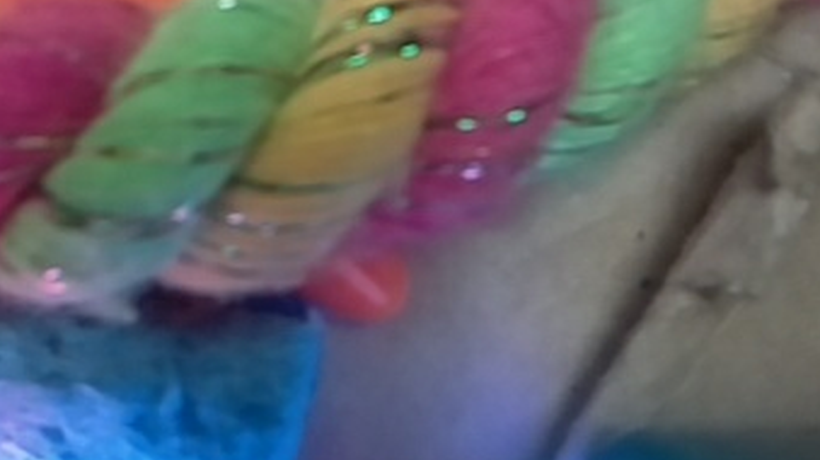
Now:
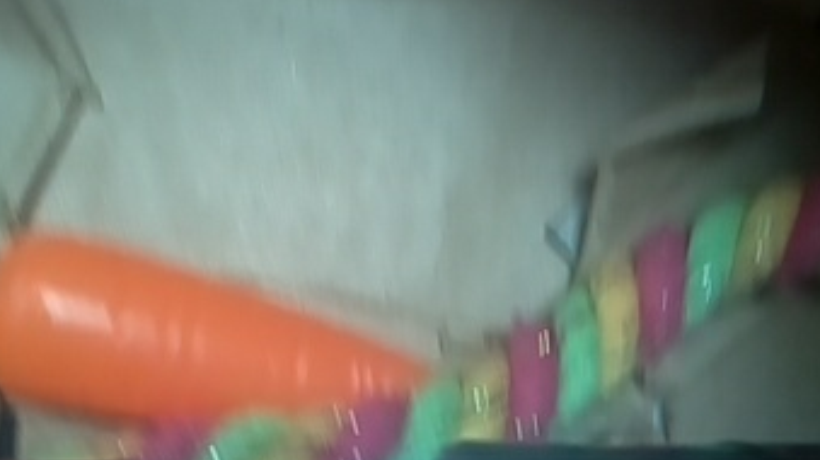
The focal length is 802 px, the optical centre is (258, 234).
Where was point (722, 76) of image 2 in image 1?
out of view
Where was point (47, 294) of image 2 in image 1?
out of view
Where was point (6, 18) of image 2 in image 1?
out of view
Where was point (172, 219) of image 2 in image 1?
out of view
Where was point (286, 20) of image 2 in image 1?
out of view
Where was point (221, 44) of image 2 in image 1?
out of view
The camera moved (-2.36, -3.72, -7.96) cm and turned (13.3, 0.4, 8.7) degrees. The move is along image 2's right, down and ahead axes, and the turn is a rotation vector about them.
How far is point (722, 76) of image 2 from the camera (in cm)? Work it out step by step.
Same point in image 1: out of view, so can't triangulate
Depth ≈ 13.7 cm
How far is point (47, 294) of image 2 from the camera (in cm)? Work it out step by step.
Same point in image 1: out of view, so can't triangulate
Depth ≈ 12.7 cm
